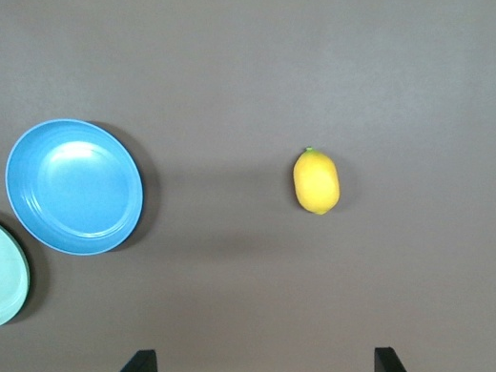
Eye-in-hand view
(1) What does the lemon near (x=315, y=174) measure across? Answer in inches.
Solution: ~2.2in
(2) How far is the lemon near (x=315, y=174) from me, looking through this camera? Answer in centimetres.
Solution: ~47.6cm
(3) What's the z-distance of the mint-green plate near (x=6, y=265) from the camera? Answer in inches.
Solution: ~22.5in
